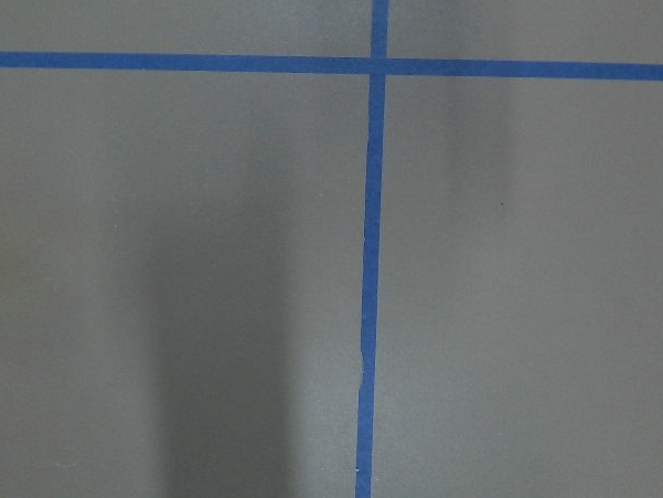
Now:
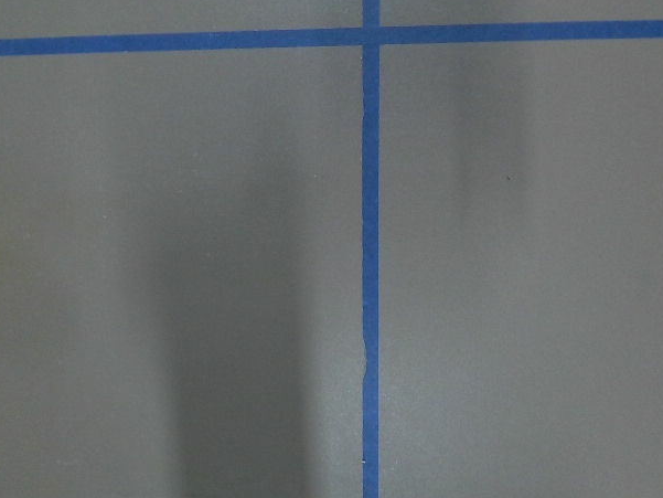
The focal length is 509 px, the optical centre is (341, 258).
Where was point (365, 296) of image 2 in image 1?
[364, 310]
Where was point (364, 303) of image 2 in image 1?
[363, 316]
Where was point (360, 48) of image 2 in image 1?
[367, 76]
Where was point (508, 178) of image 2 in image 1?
[501, 203]
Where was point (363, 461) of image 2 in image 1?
[356, 469]
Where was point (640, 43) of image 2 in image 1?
[625, 84]
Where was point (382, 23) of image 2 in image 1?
[389, 55]
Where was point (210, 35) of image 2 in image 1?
[225, 58]
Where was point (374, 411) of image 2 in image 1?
[369, 421]
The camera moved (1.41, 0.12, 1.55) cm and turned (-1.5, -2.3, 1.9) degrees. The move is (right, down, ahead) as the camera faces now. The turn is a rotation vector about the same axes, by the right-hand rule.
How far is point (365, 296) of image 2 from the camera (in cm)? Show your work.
Same point in image 1: (364, 310)
Lens distortion: small
Corrected for the turn = (364, 310) rotated by (1.5, 2.3, -1.9) degrees = (386, 296)
Shift in x = 386 - 365 = 21 px
Pixels from centre = 386 - 341 = 45 px
Depth = (focal length * move right - pixels from centre * move ahead) / shift = (509 * 1.41 - 45 * 1.55) / 21 = (717.69 - 69.75) / 21 = 647.94 / 21 = 30.9 cm
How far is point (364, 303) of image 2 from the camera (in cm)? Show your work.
Same point in image 1: (363, 316)
Lens distortion: small
Corrected for the turn = (363, 316) rotated by (1.5, 2.3, -1.9) degrees = (385, 302)
Shift in x = 385 - 364 = 21 px
Pixels from centre = 385 - 341 = 44 px
Depth = (focal length * move right - pixels from centre * move ahead) / shift = (509 * 1.41 - 44 * 1.55) / 21 = (717.69 - 68.2) / 21 = 649.49 / 21 = 30.9 cm
